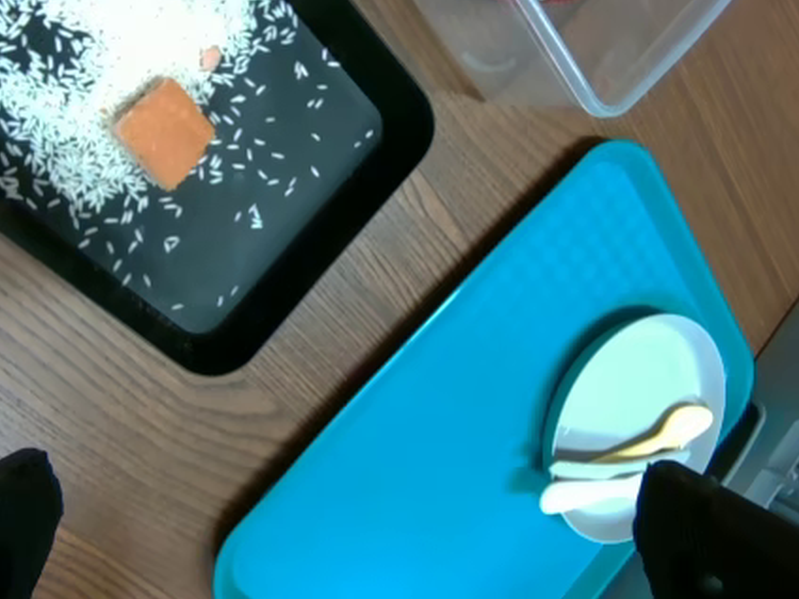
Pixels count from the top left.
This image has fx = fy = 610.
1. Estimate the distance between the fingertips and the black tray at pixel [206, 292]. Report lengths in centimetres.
~24.7 cm.
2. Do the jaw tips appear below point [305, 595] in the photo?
No.
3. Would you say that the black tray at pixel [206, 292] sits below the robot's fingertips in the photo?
No.
